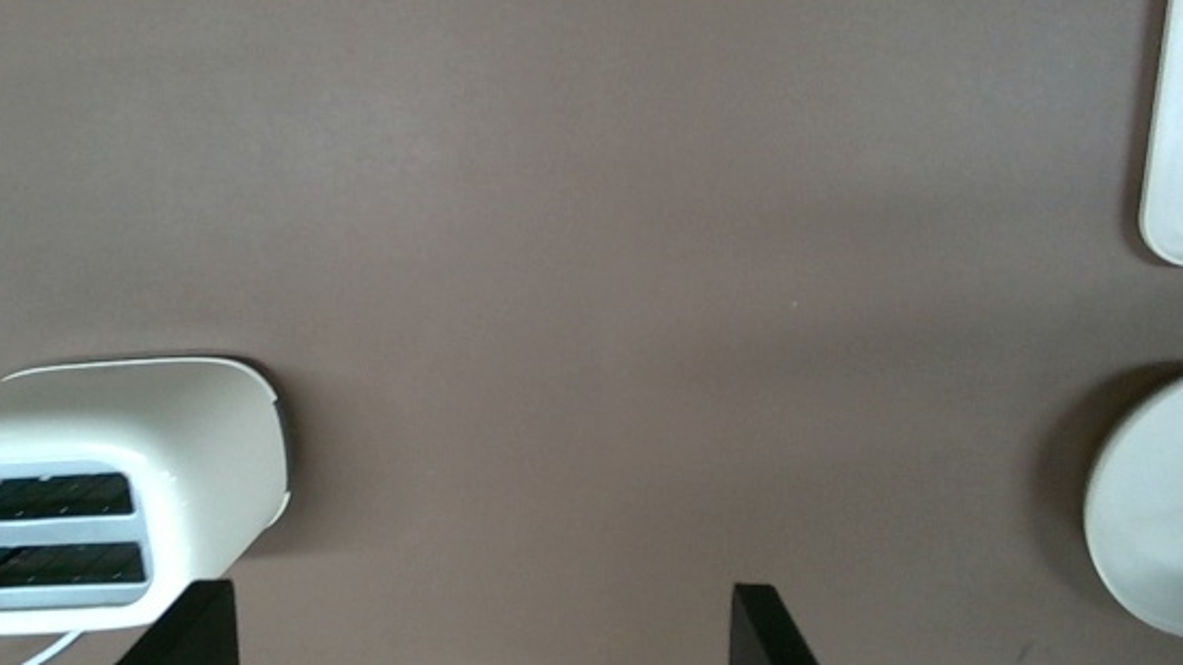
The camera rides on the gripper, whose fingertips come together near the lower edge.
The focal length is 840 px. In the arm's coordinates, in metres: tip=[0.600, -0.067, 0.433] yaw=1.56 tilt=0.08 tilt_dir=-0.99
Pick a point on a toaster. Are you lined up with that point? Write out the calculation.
Toaster: at (76, 490)
Spot straight below the gripper: (560, 324)
Gap right in the picture ≈ -0.296 m
Gap up in the picture ≈ -0.084 m
Picture right, in the arm's axes = (cos(yaw), sin(yaw)) = (cos(1.56), sin(1.56)) = (0.011, 1.000)
Picture up, in the arm's axes = (-sin(yaw), cos(yaw)) = (-1.000, 0.011)
Move = gap right × picture right + gap up × picture up = -0.296 × (0.011, 1.000) + (-0.084) × (-1.000, 0.011) = (0.081, -0.297) m
Target = tip + move = (0.600, -0.067) + (0.081, -0.297) = (0.681, -0.364) m
Length of the move = √(0.081² + (-0.297)²) = 0.308 m
Lined up (within 0.02 m)? 0.308 ≥ 0.02, so no
